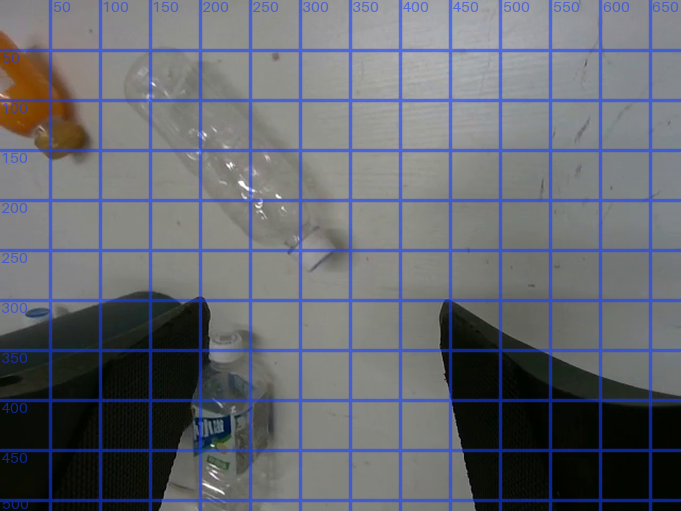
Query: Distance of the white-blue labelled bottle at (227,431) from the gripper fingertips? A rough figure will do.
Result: 0.28 meters
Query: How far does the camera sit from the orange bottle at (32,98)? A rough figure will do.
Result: 0.39 meters
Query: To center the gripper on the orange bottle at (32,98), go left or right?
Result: left
